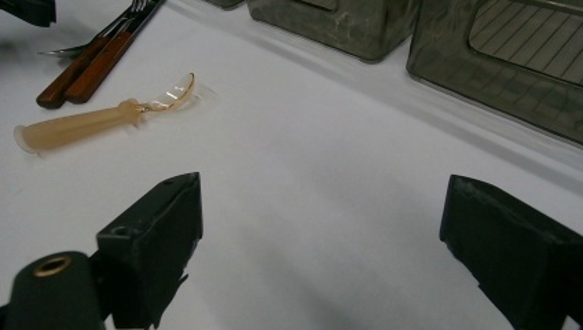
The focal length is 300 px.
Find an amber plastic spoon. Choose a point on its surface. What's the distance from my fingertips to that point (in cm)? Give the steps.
Where the fingertips would meet: at (314, 182), depth ≈ 11.2 cm
Amber plastic spoon: at (88, 124), depth ≈ 21.2 cm
Ahead = object depth − fingertip depth = 21.2 − 11.2 = 10.0 cm
Right of the fingertips ≈ -15.3 cm
Down from the fingertips ≈ -3.5 cm
Total distance = √(ahead² + right² + down²) = √(10.0² + (-15.3)² + (-3.5)²) = 18.6 cm
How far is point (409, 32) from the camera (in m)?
0.23
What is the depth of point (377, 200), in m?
0.15
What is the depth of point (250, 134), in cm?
19.6
